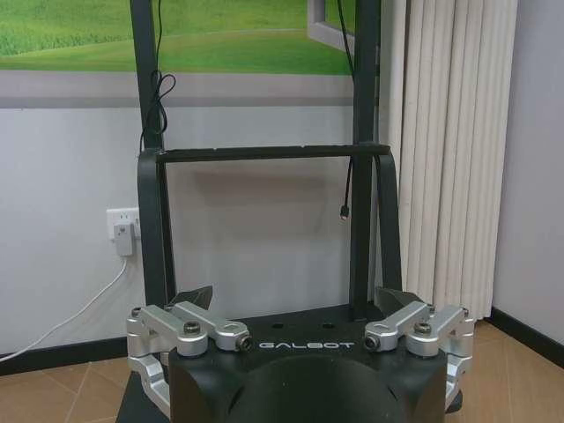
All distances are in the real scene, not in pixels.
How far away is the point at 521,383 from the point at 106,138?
1220mm

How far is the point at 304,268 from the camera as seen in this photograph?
1.086m

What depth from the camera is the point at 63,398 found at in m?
0.841

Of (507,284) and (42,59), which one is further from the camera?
(507,284)

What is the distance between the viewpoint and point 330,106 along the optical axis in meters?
0.996

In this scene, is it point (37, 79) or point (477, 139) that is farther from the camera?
point (477, 139)

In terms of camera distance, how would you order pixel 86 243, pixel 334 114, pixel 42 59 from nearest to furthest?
pixel 42 59 < pixel 86 243 < pixel 334 114

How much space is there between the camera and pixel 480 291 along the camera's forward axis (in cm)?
107.4

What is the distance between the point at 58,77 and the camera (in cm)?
81.9

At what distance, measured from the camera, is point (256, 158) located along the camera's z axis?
67.8 cm

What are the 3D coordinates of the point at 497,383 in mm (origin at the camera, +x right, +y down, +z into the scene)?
(556, 428, 862)

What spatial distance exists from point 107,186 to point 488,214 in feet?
3.561

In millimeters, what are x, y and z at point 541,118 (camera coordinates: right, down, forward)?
(707, -257, 913)

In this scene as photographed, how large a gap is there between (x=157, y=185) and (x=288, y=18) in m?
0.582

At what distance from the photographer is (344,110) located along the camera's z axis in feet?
3.312

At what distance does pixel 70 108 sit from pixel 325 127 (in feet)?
2.191

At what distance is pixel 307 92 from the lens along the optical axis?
97.1 centimetres
